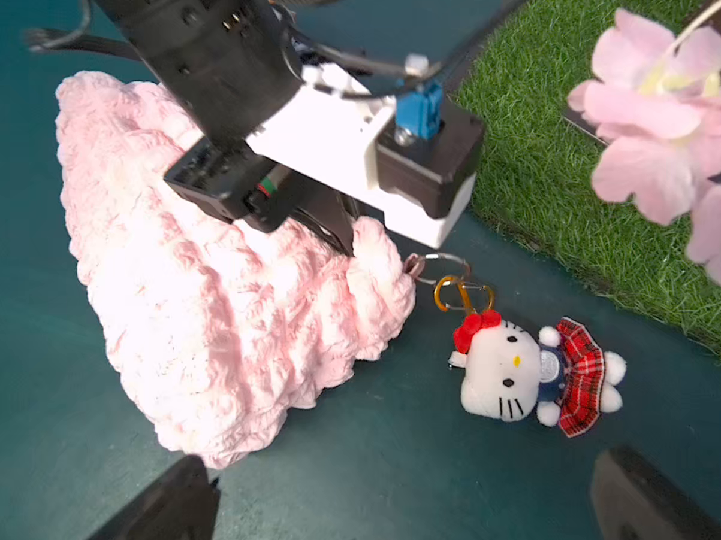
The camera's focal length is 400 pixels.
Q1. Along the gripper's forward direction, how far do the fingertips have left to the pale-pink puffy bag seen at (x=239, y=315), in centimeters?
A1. 12.5

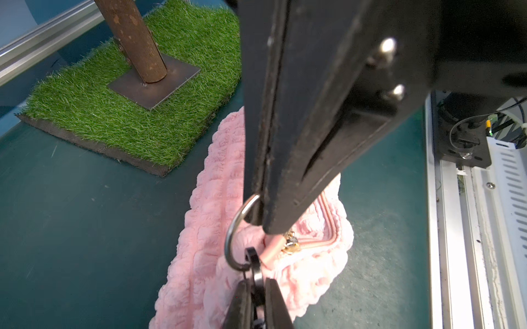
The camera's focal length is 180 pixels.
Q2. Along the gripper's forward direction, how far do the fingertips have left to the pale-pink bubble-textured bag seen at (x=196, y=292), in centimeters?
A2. 1.1

